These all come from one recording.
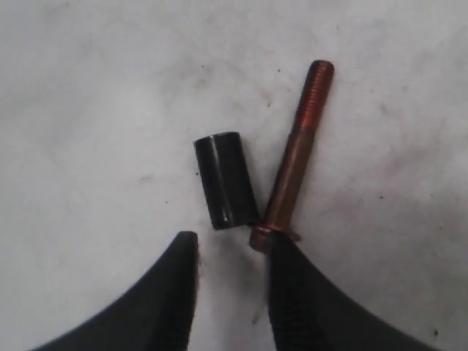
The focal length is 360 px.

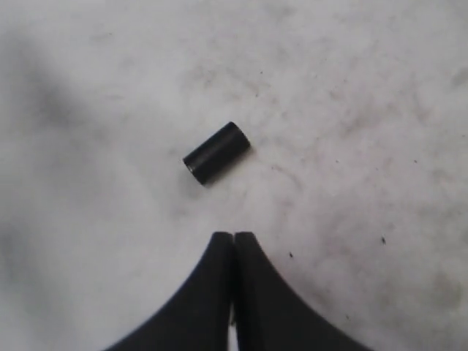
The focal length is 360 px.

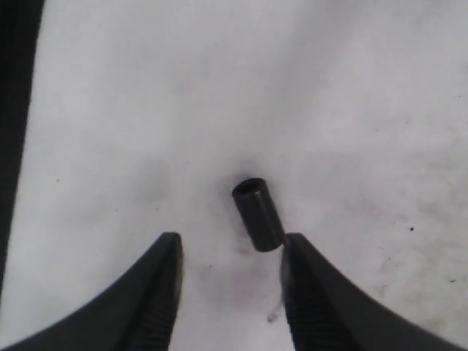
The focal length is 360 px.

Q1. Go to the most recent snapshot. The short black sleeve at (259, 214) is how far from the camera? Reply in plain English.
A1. The short black sleeve at (259, 214) has a depth from the camera of 6.4in.

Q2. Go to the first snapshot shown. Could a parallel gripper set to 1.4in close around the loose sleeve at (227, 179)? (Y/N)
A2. Y

